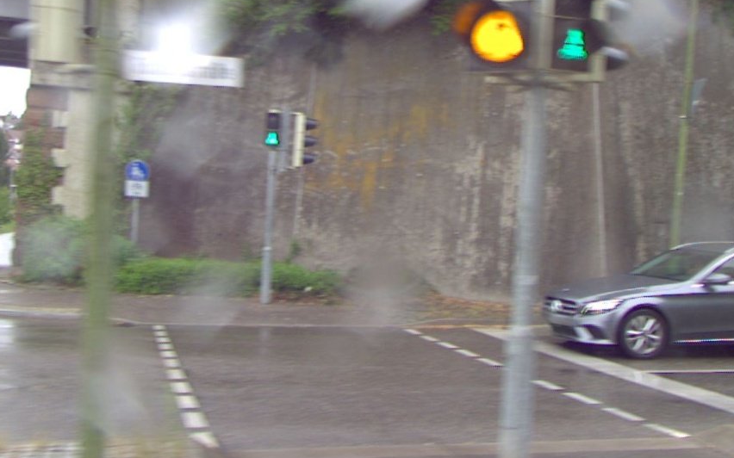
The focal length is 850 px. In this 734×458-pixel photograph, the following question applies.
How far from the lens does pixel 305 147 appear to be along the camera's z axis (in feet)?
55.5

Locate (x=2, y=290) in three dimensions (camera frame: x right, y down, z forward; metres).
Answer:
(-6.97, 1.12, 15.59)

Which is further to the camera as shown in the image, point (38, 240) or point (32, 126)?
point (32, 126)

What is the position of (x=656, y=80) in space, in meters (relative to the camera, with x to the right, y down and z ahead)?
(5.24, -2.60, 16.19)

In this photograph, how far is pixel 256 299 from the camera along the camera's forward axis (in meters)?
14.7

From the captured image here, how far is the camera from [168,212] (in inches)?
722

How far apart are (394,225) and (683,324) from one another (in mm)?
6248

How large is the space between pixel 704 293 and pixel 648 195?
4673 mm

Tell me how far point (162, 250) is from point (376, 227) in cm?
499

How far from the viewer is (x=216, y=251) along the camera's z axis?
690 inches

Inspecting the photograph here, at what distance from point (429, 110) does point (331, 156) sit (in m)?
2.07

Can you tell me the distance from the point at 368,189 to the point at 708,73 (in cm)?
665

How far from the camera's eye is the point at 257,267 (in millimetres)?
15720

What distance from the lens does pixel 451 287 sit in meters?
15.8

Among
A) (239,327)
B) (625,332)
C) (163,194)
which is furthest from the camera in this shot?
(163,194)

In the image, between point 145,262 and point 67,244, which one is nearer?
point 145,262

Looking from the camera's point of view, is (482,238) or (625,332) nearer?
(625,332)

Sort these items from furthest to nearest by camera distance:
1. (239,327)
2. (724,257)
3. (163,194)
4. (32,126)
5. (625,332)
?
(32,126) > (163,194) > (239,327) > (724,257) > (625,332)

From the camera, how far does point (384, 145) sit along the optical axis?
16.5 meters

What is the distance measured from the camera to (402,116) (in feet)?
54.3

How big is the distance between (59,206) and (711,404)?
51.0 feet

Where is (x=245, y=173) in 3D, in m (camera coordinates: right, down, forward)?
(-2.57, -1.11, 17.56)

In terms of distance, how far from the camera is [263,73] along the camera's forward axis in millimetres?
17794
